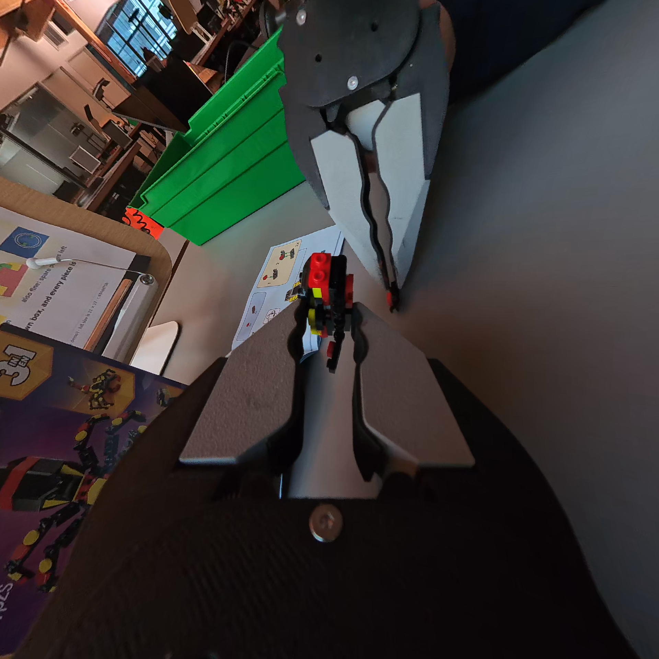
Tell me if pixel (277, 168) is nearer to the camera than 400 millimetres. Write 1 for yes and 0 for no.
1
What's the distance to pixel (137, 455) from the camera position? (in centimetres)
approximately 6.5 centimetres
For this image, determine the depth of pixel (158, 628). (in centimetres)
approximately 3.9 centimetres
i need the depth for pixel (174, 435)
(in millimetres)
approximately 69 millimetres
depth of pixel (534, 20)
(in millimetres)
approximately 210 millimetres
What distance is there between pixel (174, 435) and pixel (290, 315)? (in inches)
approximately 2.4 inches
